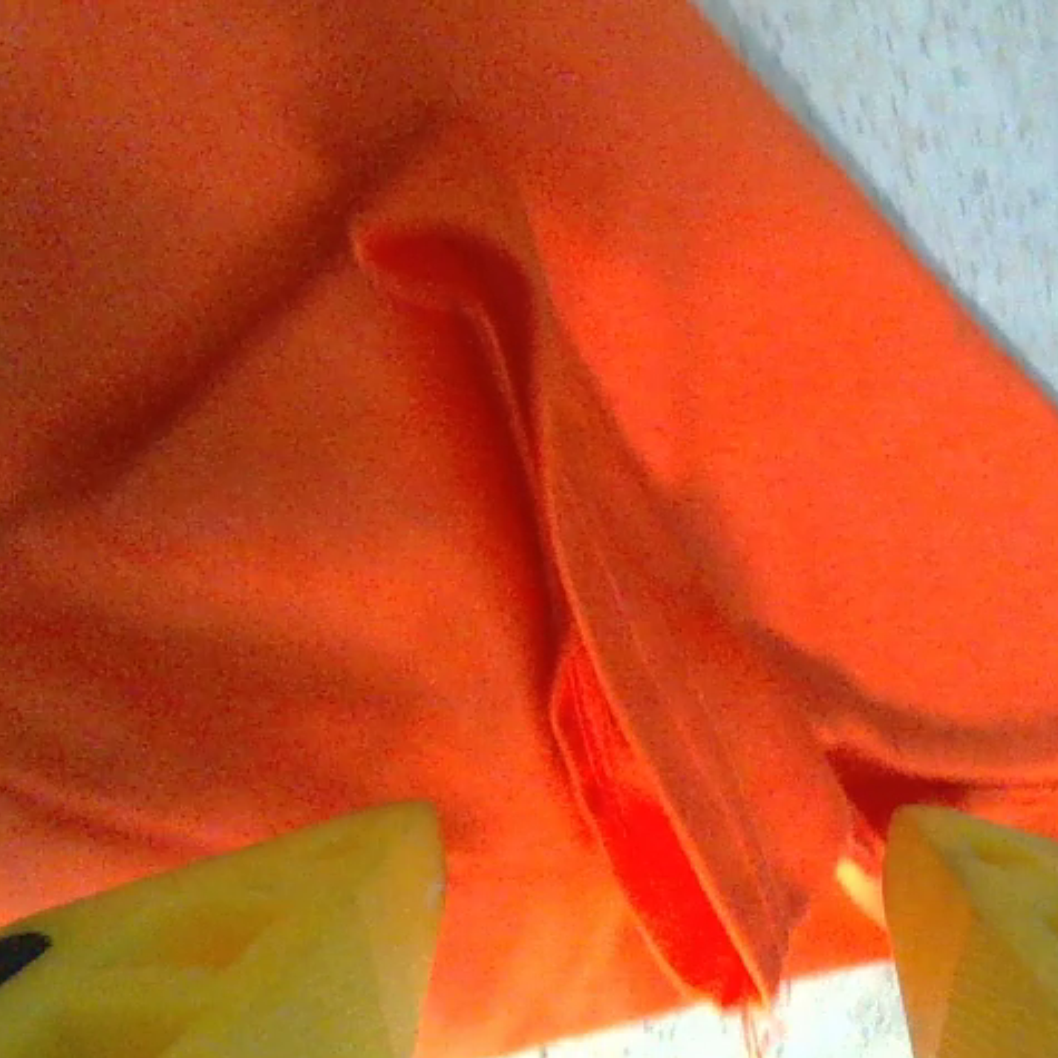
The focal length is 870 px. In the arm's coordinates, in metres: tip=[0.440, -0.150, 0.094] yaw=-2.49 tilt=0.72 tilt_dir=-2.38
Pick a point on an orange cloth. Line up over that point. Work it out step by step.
Orange cloth: at (455, 417)
Going straight down, the gripper lands at: (375, 610)
Gap right in the picture: about 0.019 m
Gap up in the picture: about 0.030 m
Picture right, in the arm's axes = (cos(yaw), sin(yaw)) = (cos(-2.49), sin(-2.49)) = (-0.795, -0.606)
Picture up, in the arm's axes = (-sin(yaw), cos(yaw)) = (0.606, -0.795)
Move = gap right * picture right + gap up * picture up = 0.019 * (-0.795, -0.606) + 0.030 * (0.606, -0.795) = (0.003, -0.035) m
Goal = tip + move = (0.440, -0.150) + (0.003, -0.035) = (0.443, -0.185) m
Distance to move = sqrt(0.003^2 + (-0.035)^2) = 0.035 m
Already lined up (within 0.02 m)? 0.035 >= 0.02, so no
